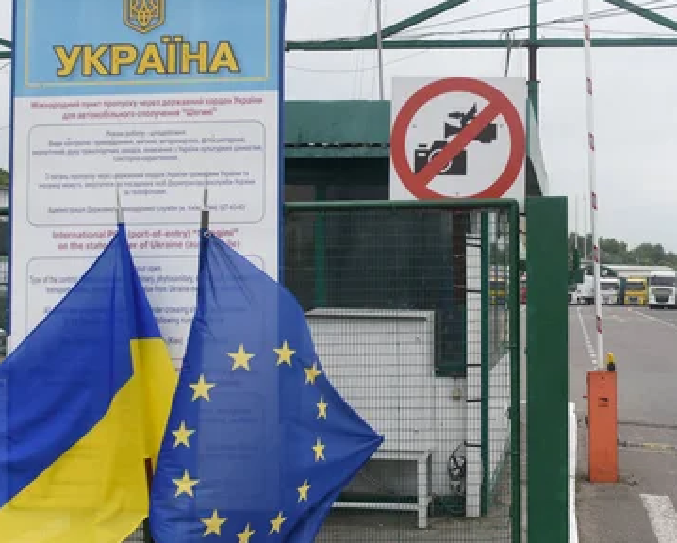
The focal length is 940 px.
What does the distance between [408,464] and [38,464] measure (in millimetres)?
3036

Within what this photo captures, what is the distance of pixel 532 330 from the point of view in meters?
4.29

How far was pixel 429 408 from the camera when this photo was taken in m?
5.40

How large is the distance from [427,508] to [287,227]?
7.07ft

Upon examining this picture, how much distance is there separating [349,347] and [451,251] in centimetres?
83

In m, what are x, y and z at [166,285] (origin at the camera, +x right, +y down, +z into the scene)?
(-0.80, 0.07, 4.45)

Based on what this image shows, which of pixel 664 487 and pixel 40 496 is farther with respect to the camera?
pixel 664 487

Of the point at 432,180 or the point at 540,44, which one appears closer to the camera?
the point at 432,180

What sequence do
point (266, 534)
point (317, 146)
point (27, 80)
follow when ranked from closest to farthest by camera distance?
point (266, 534) < point (27, 80) < point (317, 146)

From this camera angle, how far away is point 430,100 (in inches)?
201

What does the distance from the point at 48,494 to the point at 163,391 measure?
0.66 meters

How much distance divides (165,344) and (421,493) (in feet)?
7.39

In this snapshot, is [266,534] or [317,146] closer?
[266,534]

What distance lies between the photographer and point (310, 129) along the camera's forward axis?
766 cm

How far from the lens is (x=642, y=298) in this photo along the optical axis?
76888mm

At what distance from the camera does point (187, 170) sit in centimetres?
451

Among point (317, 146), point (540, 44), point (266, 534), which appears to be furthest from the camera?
point (540, 44)

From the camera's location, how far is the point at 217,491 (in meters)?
3.90

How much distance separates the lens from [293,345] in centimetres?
404

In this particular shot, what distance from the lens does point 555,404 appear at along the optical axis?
4.26m

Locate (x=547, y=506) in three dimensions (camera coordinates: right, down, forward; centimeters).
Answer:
(97, 109, 431)

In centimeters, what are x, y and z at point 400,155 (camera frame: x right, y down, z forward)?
(35, -64, 518)

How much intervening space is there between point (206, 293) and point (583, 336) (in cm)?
3128
